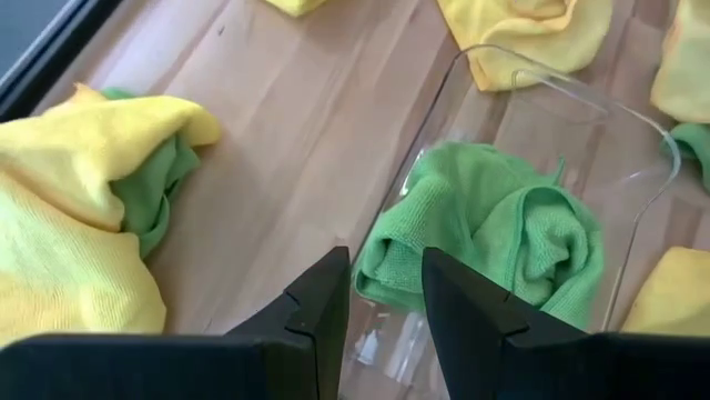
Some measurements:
(1) To group a napkin with the yellow towel seen at 78,283, which side of the photo, left or right, should it be placed on? Format: JSON
Solution: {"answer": "left"}
(2) To slide the yellow towel seen at 78,283 away from the centre of the photo, which side of it should I push, left or right? Format: JSON
Solution: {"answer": "right"}
(3) Splitting the image down the middle, would the left piece hold more or less of the green cloth seen at 482,209 than the right piece? Format: JSON
Solution: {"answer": "less"}
